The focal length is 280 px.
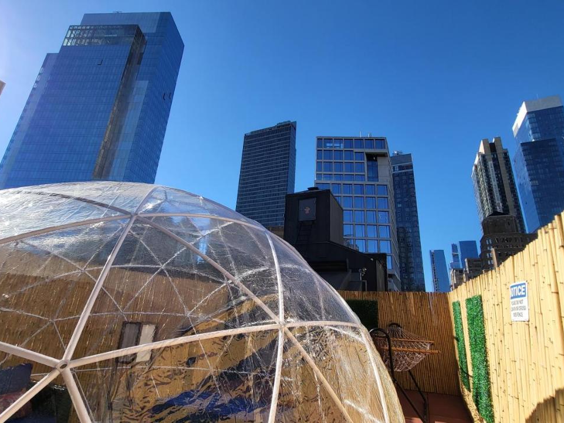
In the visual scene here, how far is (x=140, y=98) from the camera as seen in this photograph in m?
68.5

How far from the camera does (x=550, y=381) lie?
93.8 inches

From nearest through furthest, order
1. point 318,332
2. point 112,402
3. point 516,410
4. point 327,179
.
point 112,402, point 318,332, point 516,410, point 327,179

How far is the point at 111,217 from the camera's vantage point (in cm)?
223

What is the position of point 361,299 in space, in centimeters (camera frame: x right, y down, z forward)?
(236, 262, 846)

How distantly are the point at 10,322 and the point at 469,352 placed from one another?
6.69m

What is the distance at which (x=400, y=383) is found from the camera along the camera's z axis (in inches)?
296

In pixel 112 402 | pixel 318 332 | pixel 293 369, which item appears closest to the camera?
pixel 112 402

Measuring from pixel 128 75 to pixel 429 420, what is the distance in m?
85.7

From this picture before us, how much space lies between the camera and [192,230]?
251 centimetres

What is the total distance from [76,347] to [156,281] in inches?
27.2

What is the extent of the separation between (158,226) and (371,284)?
13161 millimetres

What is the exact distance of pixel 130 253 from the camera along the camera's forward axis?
2026mm

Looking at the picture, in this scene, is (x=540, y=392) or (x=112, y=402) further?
(x=540, y=392)

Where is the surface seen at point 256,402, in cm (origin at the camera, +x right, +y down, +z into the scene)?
(-15, 112, 167)

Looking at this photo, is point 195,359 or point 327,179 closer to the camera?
point 195,359

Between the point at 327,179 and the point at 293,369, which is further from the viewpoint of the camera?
the point at 327,179

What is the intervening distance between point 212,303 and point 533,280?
9.68ft

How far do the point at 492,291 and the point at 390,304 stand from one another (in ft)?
14.6

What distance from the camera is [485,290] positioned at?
4.37m

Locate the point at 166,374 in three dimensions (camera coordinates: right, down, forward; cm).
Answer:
(-70, 99, 173)

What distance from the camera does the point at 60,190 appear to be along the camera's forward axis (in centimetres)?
273

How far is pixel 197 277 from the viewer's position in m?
2.21
